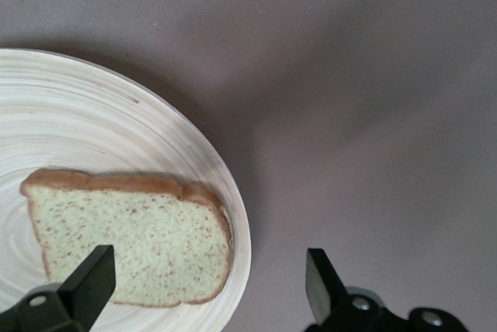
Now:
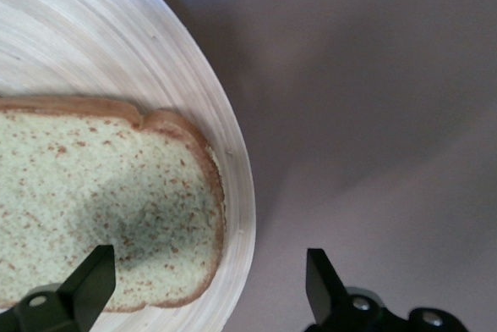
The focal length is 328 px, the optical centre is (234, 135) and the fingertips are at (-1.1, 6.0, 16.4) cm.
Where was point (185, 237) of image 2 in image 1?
[207, 261]
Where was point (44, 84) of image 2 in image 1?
[118, 166]
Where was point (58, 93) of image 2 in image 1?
[126, 171]
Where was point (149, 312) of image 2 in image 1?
[182, 307]
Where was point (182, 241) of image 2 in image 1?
[205, 263]
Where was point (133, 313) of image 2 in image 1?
[171, 308]
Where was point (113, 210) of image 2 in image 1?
[163, 245]
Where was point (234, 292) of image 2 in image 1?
[238, 294]
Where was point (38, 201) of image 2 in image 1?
[116, 240]
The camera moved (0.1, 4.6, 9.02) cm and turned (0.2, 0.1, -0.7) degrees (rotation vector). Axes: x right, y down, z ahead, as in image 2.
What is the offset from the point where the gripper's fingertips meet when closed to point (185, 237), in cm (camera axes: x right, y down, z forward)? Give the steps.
Same point in image 1: (207, 261)
Lens distortion: small
Corrected for the turn = (207, 261) rotated by (-0.2, -0.1, 0.7) degrees = (205, 262)
Disparity in y = 262 - 237 = 25 px
Pixels from centre = 262 - 135 = 127 px
Depth = (focal length · move down - pixels from centre · move ahead) / disparity = (328 · 4.6 - 127 · 9.02) / 25 = (1508.8 - 1145.54) / 25 = 363.26 / 25 = 14.5 cm
Right of the camera = (x - centre x) · depth / focal length = (185 - 234) · 14.5 / 328 = -2.2 cm
Down from the camera = (y - centre y) · depth / focal length = (237 - 135) · 14.5 / 328 = 4.5 cm
From the fingertips = (right, down, depth) - fingertips = (-2.2, 4.5, 14.5) - (-1.1, 6.0, 16.4) = (-1.1, -1.5, -1.9) cm
Between the fingers? maybe
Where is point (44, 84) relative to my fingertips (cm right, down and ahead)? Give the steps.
Same point in image 1: (118, 166)
Lens distortion: small
Corrected for the turn = (118, 166) rotated by (-0.2, -0.1, 0.7) degrees = (117, 166)
Disparity in y = 166 - 84 = 82 px
Pixels from centre = 166 - 135 = 31 px
Depth = (focal length · move down - pixels from centre · move ahead) / disparity = (328 · 4.6 - 31 · 9.02) / 82 = (1508.8 - 279.62) / 82 = 1229.18 / 82 = 15.0 cm
Right of the camera = (x - centre x) · depth / focal length = (44 - 234) · 15.0 / 328 = -8.7 cm
Down from the camera = (y - centre y) · depth / focal length = (84 - 135) · 15.0 / 328 = -2.3 cm
From the fingertips = (right, down, depth) - fingertips = (-8.7, -2.3, 15.0) - (-1.1, 6.0, 16.4) = (-7.6, -8.3, -1.4) cm
Between the fingers? no
